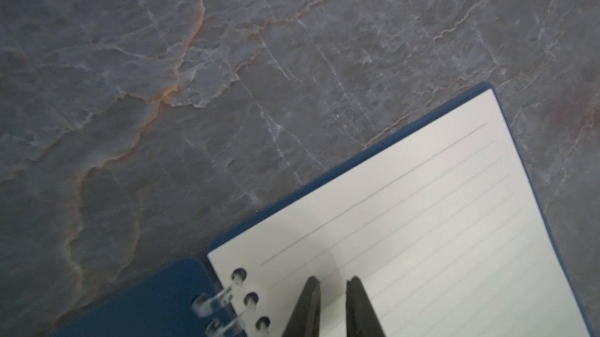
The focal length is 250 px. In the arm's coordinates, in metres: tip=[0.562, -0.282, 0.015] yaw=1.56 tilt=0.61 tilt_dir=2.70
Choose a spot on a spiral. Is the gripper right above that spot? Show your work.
Spiral: at (204, 305)
Spot straight below the gripper: (330, 278)
Offset right in the picture ≈ -0.047 m
Offset up in the picture ≈ -0.004 m
Picture right, in the arm's axes = (cos(yaw), sin(yaw)) = (cos(1.56), sin(1.56)) = (0.011, 1.000)
Picture up, in the arm's axes = (-sin(yaw), cos(yaw)) = (-1.000, 0.011)
Move = offset right × picture right + offset up × picture up = -0.047 × (0.011, 1.000) + (-0.004) × (-1.000, 0.011) = (0.003, -0.047) m
New position = tip + move = (0.562, -0.282) + (0.003, -0.047) = (0.565, -0.329) m
Length of the move = √(0.003² + (-0.047)²) = 0.047 m
Lined up (within 0.02 m)? 0.047 ≥ 0.02, so no
